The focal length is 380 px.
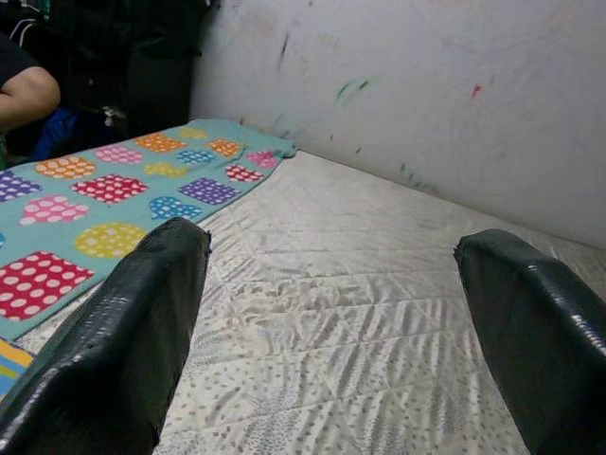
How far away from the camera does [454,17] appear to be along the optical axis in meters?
1.196

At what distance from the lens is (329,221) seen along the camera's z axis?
1018 millimetres

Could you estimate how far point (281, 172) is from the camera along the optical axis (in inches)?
49.13

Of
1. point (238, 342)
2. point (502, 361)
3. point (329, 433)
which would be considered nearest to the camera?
point (502, 361)

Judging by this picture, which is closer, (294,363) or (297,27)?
(294,363)

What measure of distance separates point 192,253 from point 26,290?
2.133 ft

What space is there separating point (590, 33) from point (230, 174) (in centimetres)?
109.6

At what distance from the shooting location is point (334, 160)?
1499 millimetres

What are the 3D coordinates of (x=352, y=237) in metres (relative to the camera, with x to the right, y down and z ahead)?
(0.128, 0.033, 0.964)

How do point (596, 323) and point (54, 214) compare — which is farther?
point (54, 214)

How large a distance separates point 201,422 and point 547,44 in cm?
132.2

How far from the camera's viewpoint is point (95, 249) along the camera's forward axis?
0.710 m

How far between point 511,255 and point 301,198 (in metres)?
1.028

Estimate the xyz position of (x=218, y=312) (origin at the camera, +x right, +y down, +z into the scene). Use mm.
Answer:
(-138, 146, 638)

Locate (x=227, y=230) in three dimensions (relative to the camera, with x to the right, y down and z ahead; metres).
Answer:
(-0.166, 0.015, 0.865)

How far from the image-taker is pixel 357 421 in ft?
1.682

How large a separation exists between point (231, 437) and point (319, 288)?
13.42 inches

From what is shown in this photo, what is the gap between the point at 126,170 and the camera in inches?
39.98

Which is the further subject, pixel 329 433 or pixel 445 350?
pixel 445 350

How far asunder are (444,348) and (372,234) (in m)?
0.385

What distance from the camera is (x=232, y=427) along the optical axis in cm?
46.9

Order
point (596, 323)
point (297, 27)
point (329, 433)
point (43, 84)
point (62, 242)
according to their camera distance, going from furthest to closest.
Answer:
point (297, 27), point (43, 84), point (62, 242), point (329, 433), point (596, 323)

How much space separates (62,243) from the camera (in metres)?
0.708
